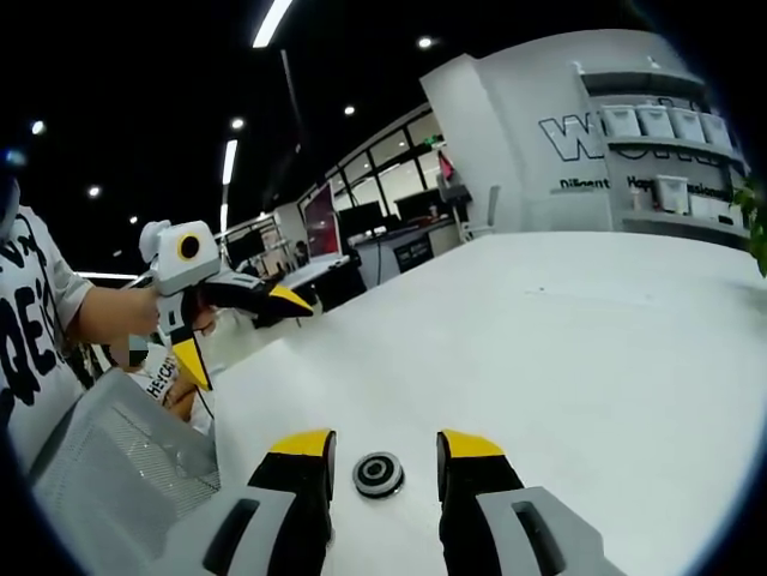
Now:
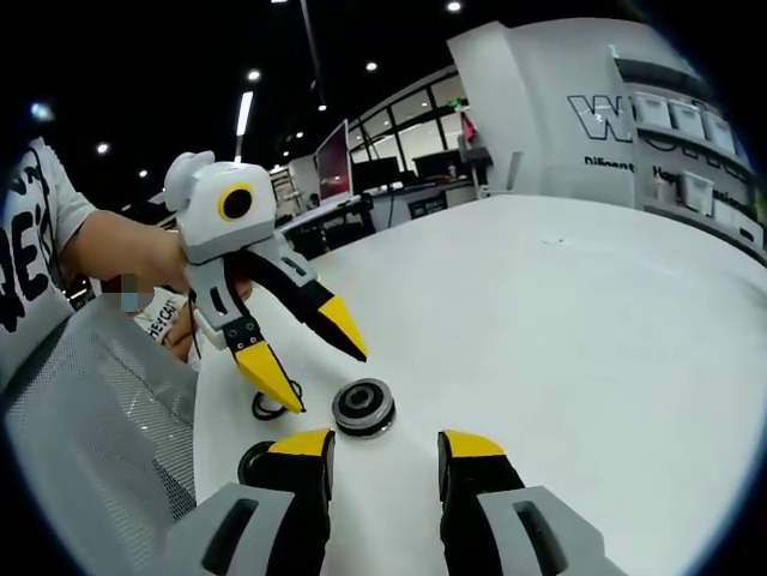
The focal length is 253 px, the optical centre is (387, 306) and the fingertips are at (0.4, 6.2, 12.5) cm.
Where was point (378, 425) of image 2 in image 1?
[391, 490]
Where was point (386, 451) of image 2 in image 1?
[397, 511]
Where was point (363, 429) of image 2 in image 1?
[378, 493]
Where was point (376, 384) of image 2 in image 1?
[387, 457]
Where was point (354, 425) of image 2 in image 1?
[370, 491]
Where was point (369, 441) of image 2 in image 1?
[382, 502]
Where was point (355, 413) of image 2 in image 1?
[371, 482]
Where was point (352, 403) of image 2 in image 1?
[369, 474]
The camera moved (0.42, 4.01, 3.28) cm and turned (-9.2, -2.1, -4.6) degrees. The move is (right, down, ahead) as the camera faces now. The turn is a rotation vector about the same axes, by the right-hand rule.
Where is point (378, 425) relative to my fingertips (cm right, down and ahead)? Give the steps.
Same point in image 1: (391, 490)
Lens distortion: too large to triangulate
Estimated depth: about 15.0 cm
Right of the camera: about -0.5 cm
Down from the camera: about 7.7 cm
Offset = (right, down, depth) - fingertips = (-0.5, 7.7, 15.0) - (0.4, 6.2, 12.5) = (-0.9, 1.5, 2.5) cm
Between the fingers? no
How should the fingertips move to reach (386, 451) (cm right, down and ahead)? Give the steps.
Same point in image 1: (397, 511)
Lens distortion: too large to triangulate
Estimated depth: about 14.1 cm
Right of the camera: about 0.0 cm
Down from the camera: about 9.2 cm
Offset = (right, down, depth) - fingertips = (0.0, 9.2, 14.1) - (0.4, 6.2, 12.5) = (-0.4, 3.0, 1.6) cm
Between the fingers? no
